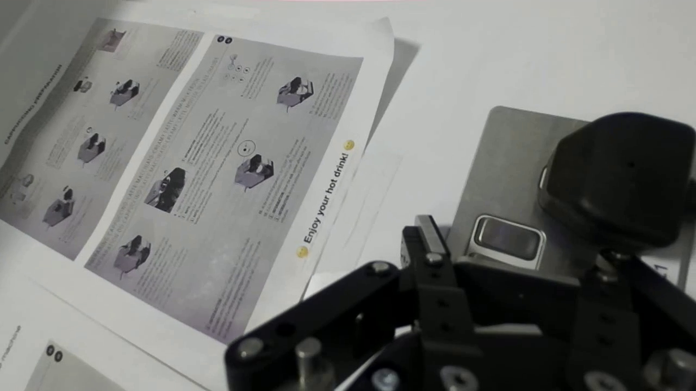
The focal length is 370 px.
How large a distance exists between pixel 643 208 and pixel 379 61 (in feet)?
0.48

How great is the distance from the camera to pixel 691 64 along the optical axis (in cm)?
17.1

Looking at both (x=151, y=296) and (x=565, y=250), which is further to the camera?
(x=151, y=296)

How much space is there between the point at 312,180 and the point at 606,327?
146 mm

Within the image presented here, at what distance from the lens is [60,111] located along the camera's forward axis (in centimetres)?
28.4

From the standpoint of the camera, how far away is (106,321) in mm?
207

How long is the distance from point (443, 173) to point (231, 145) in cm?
12.6

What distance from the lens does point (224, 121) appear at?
23.5cm

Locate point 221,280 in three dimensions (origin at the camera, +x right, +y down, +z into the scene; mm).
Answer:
(-64, 45, 197)

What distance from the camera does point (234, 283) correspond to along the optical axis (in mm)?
195

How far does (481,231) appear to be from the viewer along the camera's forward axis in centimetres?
17.0

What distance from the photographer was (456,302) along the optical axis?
0.10m

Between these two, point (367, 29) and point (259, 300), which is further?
point (367, 29)

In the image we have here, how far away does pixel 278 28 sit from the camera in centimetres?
25.2

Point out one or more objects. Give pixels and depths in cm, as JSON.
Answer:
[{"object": "round black plug", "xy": [633, 188], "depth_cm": 13.5}, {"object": "socket", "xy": [533, 163], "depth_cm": 17.5}]

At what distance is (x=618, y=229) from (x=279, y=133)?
16.9cm

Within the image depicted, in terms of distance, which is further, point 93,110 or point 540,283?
point 93,110

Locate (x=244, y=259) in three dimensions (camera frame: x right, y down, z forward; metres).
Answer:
(-0.052, 0.034, 0.198)
